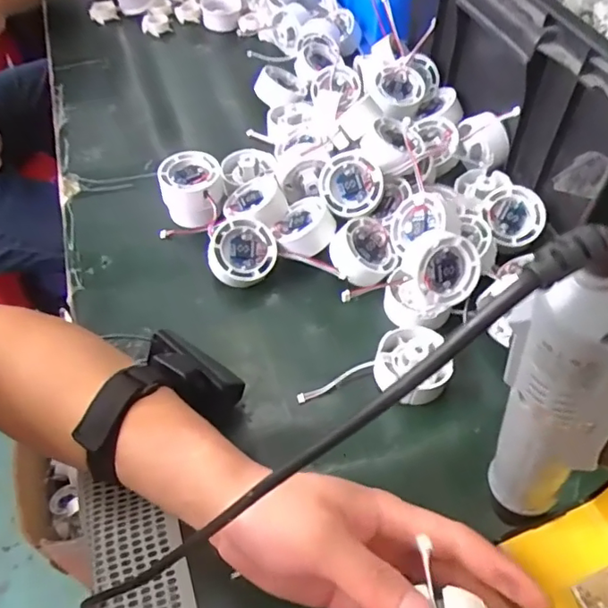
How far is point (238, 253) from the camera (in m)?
0.455
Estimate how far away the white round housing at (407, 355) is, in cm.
40.6
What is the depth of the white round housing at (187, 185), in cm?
50.7
